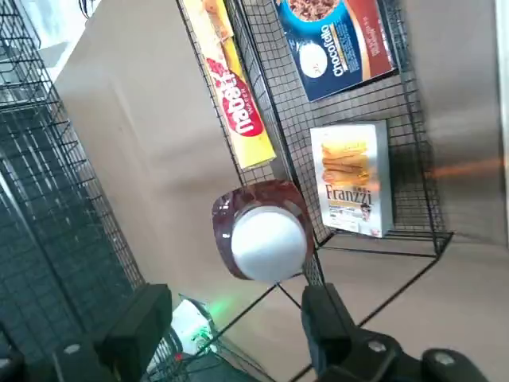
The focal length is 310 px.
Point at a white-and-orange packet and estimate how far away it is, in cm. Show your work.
Location: (351, 179)
Edges: (348, 122), (355, 232)
Span in the image = sqrt((355 - 348)^2 + (232 - 122)^2) = 110 px
True span ≈ 16.1 cm
Distance = focal length * true span / span in the image = 310 * 16.1 / 110 = 45.4 cm
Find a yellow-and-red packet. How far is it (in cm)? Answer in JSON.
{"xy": [230, 99], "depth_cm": 28.4}
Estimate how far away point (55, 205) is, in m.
1.443
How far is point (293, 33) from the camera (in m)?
0.389
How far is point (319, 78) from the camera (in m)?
0.393
